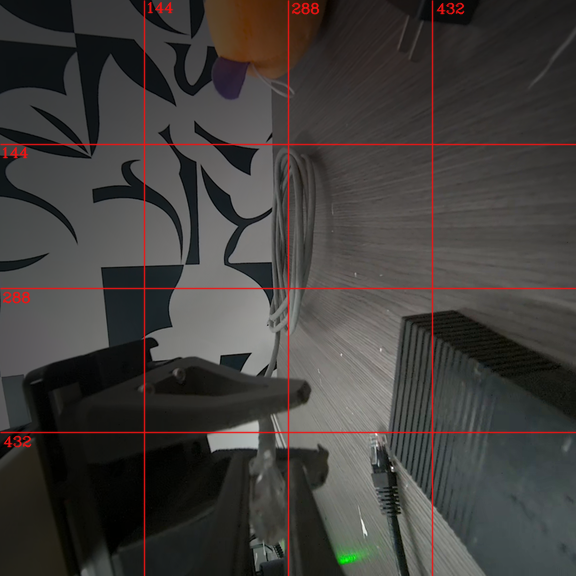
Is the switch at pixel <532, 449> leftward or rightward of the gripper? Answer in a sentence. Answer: I'm going with right.
